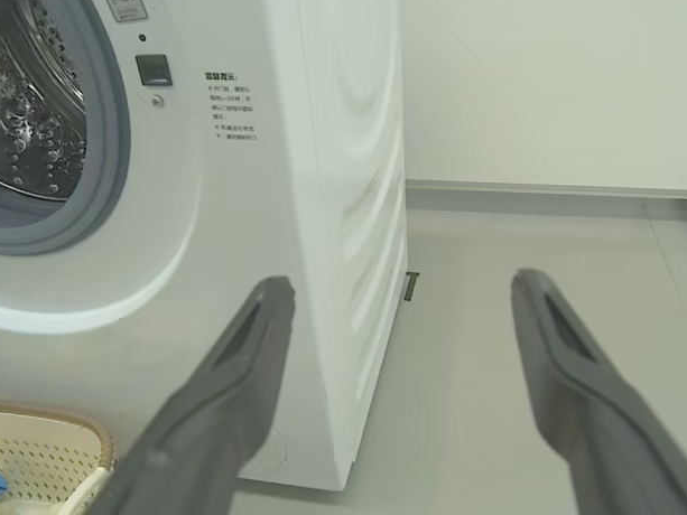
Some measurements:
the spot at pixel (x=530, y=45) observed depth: 0.896 m
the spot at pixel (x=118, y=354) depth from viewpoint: 0.547 m
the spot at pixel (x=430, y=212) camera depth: 1.132 m
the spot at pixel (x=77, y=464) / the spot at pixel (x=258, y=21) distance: 0.488 m
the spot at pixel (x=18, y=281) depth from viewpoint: 0.556 m
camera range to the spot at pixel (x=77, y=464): 0.602 m
